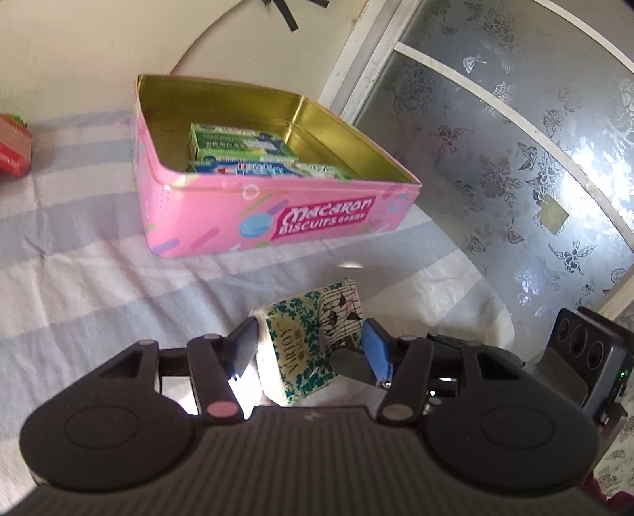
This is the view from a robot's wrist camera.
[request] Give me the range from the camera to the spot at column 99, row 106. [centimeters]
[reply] 32.1
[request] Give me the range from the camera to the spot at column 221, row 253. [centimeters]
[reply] 21.9
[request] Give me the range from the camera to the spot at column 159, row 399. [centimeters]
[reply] 6.0
